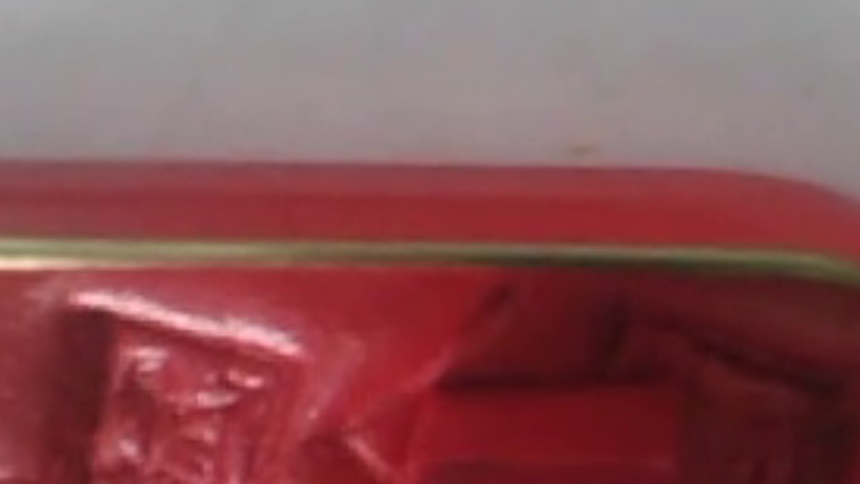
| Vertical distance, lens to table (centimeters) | 12.5 |
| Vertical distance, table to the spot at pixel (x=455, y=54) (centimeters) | 0.0 |
